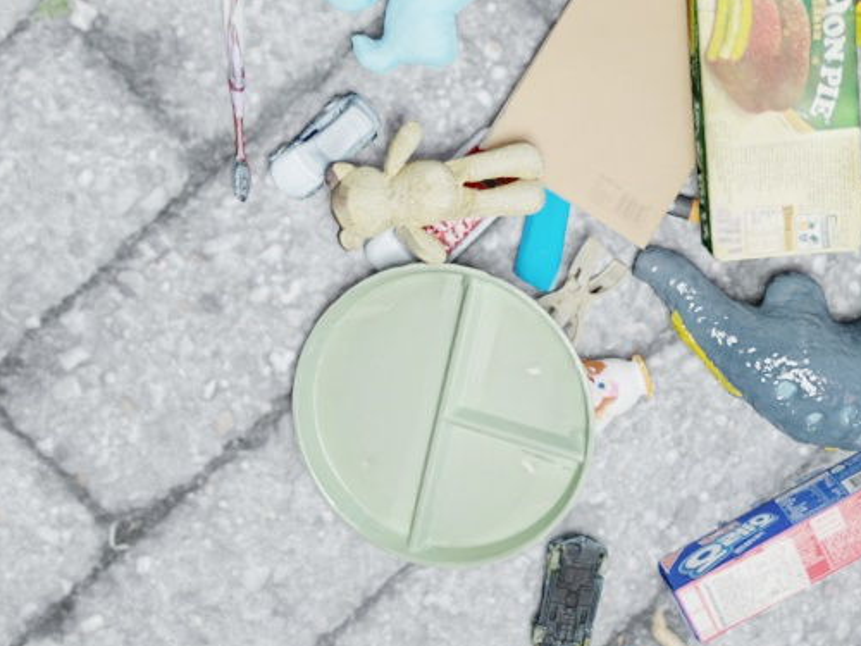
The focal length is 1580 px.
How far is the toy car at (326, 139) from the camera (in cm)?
113.8
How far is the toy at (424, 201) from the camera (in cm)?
112.7
